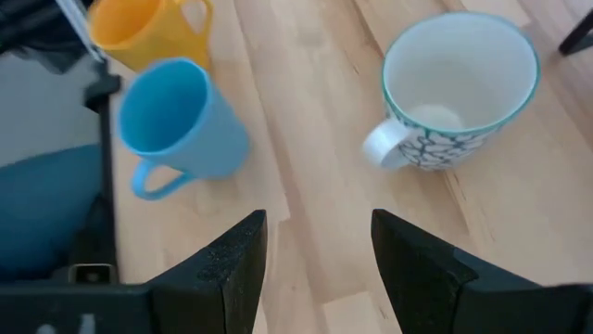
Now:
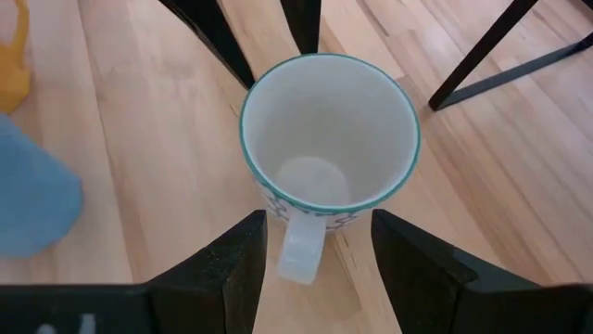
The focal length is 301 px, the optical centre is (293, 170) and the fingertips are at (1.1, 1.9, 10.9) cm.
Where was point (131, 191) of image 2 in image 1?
[280, 135]
